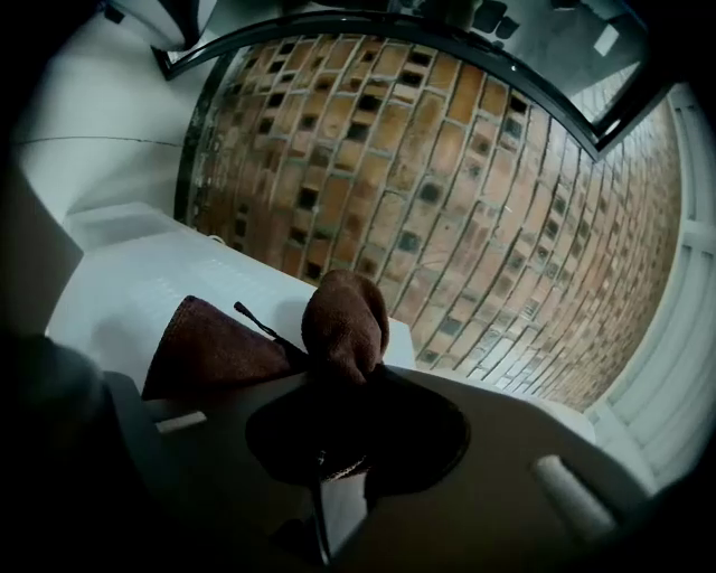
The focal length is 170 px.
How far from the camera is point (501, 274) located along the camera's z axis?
12.30 inches

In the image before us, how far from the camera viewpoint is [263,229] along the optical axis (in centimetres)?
38.3

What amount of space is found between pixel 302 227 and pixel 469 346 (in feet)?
1.67

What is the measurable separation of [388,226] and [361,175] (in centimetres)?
11.8

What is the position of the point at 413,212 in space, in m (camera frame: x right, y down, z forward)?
(0.103, -0.136, 0.312)

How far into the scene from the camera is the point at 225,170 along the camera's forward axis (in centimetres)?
34.2

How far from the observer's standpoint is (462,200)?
11.20 inches

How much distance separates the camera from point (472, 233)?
30.0cm

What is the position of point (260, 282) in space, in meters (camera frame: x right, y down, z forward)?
(-0.129, 0.002, 0.198)

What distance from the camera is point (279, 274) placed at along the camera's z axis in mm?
229

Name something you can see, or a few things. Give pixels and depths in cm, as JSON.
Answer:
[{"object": "brown cloth", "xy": [346, 316], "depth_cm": 10.7}]

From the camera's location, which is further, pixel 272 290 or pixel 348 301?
pixel 272 290

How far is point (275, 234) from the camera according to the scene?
38.1cm

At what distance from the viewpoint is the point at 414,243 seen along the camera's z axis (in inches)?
13.05

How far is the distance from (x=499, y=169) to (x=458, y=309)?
0.32m

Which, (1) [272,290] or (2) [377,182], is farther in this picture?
(2) [377,182]

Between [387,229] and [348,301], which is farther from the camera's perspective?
[387,229]

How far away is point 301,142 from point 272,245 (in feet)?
0.83
